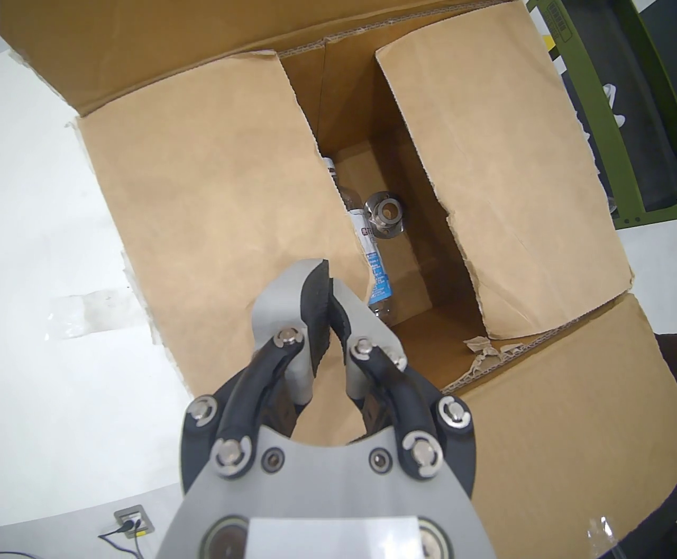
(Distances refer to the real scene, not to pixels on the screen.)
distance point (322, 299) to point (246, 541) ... 80 millimeters
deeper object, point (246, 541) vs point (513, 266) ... point (513, 266)
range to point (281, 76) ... 143 millimeters
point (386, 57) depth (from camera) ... 166 millimeters
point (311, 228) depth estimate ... 143 millimeters
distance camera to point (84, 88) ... 123 millimeters
